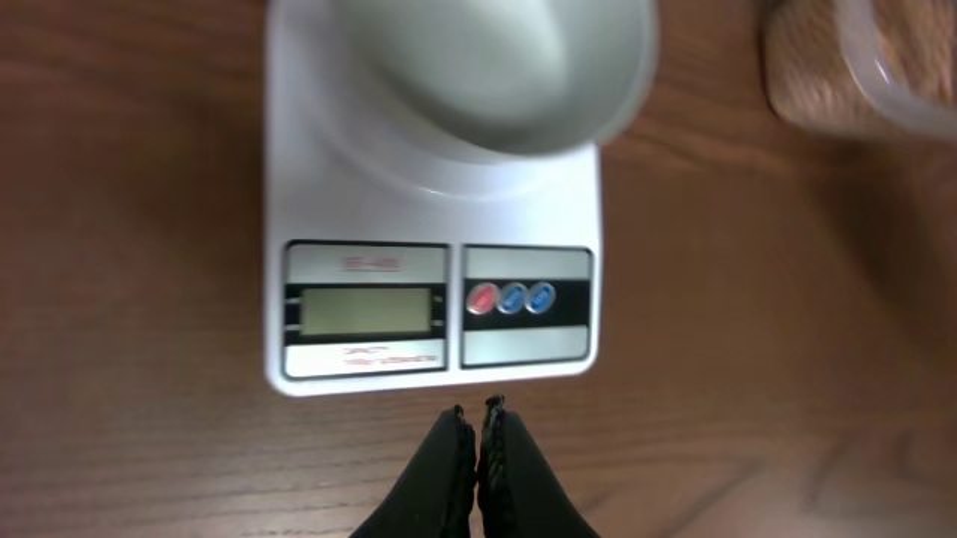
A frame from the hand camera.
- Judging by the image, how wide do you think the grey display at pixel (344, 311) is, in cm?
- 1.8 cm
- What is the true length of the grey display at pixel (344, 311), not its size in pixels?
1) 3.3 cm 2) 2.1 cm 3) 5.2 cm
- 3
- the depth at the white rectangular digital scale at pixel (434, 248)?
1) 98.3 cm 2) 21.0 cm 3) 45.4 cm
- 2
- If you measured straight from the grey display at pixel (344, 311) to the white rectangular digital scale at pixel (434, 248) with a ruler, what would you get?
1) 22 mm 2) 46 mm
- 2
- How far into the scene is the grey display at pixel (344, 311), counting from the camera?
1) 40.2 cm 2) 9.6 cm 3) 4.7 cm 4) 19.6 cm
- 4
